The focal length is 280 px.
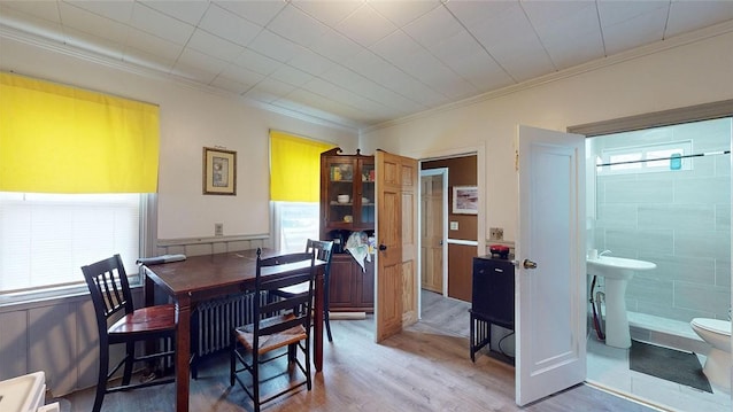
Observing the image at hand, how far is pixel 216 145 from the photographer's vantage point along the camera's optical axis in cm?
291

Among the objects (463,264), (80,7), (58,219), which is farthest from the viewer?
(463,264)

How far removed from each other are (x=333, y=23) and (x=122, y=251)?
8.16 feet

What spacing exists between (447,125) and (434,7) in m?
1.70

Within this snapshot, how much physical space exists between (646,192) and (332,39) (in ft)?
12.8

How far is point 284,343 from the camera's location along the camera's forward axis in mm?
1992

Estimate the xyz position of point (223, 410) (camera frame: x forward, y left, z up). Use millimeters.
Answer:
(1927, 969, -1387)

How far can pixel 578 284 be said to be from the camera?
226 cm

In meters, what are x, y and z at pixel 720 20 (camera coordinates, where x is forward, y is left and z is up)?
(1.76, -2.19, 1.15)

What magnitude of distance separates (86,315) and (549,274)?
3513 mm

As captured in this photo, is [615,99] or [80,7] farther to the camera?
[615,99]

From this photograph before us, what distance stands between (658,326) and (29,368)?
5.51m

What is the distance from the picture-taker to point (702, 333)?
225cm

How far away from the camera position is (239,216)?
308 cm

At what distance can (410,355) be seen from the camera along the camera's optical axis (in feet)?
8.83

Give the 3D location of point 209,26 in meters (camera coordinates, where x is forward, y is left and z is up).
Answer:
(1.89, 1.04, 1.19)

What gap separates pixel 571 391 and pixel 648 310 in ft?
6.67

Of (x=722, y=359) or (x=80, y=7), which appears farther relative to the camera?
(x=722, y=359)

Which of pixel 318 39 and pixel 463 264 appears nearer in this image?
pixel 318 39

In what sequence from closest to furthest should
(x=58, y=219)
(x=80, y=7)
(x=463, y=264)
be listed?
(x=80, y=7)
(x=58, y=219)
(x=463, y=264)

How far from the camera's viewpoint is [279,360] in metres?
2.57

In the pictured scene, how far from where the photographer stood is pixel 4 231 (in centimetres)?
193

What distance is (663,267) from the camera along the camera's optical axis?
3212 millimetres
